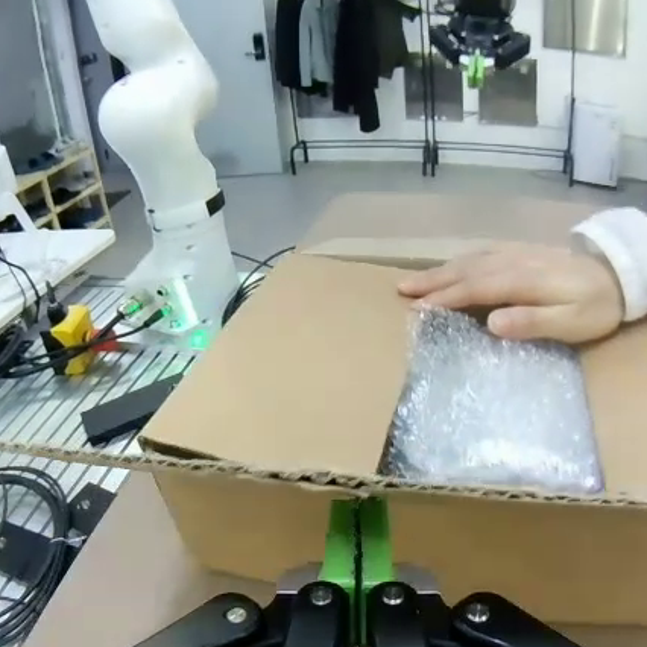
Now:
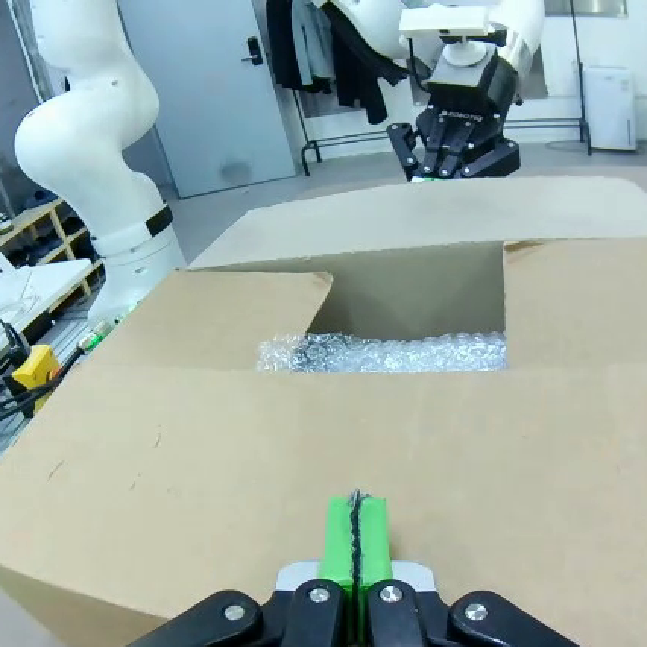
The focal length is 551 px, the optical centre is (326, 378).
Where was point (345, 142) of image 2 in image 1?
[334, 146]
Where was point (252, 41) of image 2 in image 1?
[258, 37]
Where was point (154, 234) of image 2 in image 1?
[210, 214]
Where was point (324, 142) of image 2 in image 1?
[313, 143]
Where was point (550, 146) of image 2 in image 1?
[534, 173]
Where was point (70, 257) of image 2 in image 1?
[56, 227]
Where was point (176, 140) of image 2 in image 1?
hidden
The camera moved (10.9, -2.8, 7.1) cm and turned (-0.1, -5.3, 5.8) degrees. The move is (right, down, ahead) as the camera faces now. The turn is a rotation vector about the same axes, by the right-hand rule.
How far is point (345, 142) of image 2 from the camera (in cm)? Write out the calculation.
Same point in image 1: (334, 146)
Lens distortion: too large to triangulate
Depth ≈ 389.9 cm
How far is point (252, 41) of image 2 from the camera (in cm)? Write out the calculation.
Same point in image 1: (258, 37)
Lens distortion: too large to triangulate
Depth ≈ 334.9 cm
